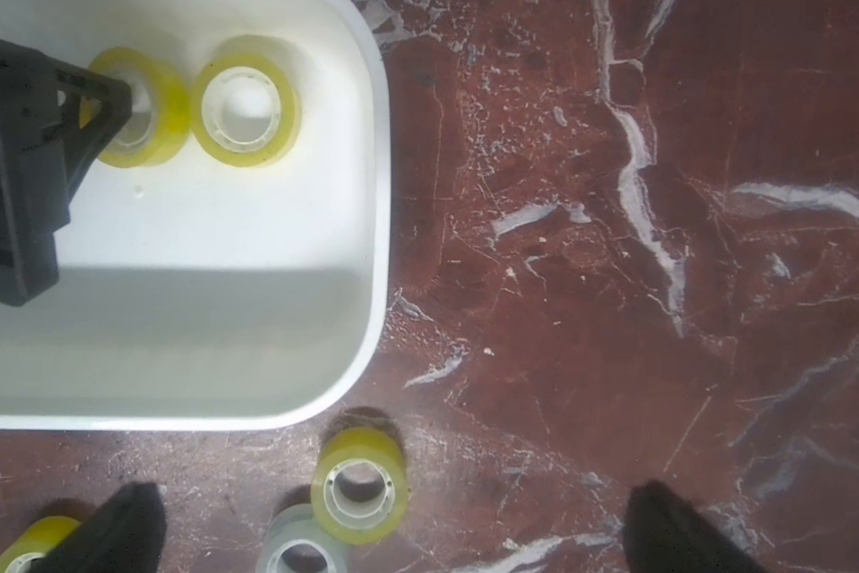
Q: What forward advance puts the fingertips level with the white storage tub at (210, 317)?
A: 138 millimeters
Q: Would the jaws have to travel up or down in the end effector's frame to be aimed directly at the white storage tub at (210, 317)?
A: down
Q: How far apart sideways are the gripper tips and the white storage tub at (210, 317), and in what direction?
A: left: 92 millimeters
